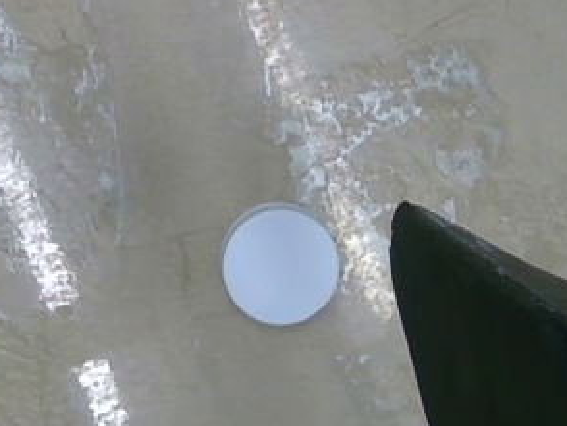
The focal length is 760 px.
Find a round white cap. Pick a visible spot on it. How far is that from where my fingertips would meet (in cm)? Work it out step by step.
Where the fingertips would meet: at (168, 222), depth ≈ 14.9 cm
Round white cap: at (280, 265), depth ≈ 25.0 cm
Ahead = object depth - fingertip depth = 25.0 - 14.9 = 10.1 cm
Right of the fingertips ≈ 3.6 cm
Down from the fingertips ≈ 2.6 cm
Distance = √(ahead² + right² + down²) = √(10.1² + 3.6² + 2.6²) = 11.0 cm
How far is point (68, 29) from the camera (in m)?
0.260
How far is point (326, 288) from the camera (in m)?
0.249
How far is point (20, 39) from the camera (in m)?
0.260
